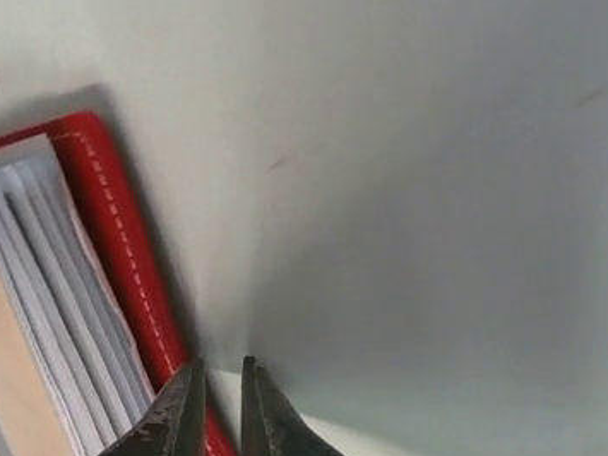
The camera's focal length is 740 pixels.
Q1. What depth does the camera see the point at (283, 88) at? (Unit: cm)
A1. 11.8cm

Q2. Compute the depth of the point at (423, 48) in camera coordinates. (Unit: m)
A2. 0.104m

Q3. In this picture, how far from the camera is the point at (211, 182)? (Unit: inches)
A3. 5.3in

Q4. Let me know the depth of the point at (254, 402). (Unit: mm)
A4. 117mm

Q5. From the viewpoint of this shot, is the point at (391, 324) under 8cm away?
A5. No

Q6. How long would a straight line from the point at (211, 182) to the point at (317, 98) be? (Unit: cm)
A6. 2.8cm

